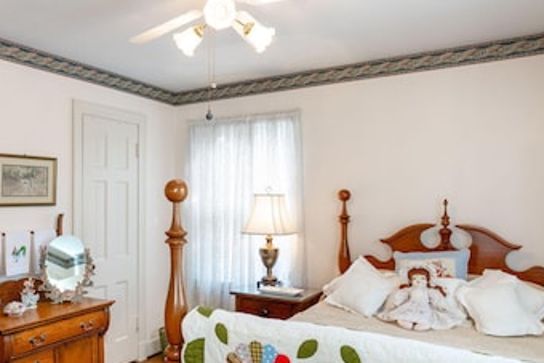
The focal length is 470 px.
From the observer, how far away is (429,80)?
3.66 metres

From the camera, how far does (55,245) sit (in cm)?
314

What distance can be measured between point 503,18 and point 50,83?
9.98ft

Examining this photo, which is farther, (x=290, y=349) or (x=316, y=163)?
(x=316, y=163)

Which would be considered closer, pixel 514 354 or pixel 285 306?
pixel 514 354

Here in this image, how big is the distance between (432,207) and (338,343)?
2.36 meters

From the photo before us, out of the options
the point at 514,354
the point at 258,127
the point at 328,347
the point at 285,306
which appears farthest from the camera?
the point at 258,127

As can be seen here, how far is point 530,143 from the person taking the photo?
11.1 feet

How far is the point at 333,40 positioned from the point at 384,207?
132cm

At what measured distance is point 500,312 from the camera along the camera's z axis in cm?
278

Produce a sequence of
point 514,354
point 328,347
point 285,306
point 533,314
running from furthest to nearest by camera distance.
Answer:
point 285,306, point 533,314, point 514,354, point 328,347

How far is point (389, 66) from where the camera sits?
12.3 ft

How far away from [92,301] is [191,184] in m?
1.64

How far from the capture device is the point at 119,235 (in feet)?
12.9

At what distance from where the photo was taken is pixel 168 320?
183cm

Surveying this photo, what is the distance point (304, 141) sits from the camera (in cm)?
406

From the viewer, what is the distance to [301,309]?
3.59m

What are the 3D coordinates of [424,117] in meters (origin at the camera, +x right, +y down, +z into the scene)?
(1.10, -0.47, 3.67)

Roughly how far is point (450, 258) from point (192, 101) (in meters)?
2.62

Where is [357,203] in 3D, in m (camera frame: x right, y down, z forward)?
(0.65, 0.18, 3.84)

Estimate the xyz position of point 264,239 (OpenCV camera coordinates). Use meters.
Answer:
(-0.08, 0.51, 4.12)

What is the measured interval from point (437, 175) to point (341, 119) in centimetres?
85

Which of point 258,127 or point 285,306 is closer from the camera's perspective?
point 285,306
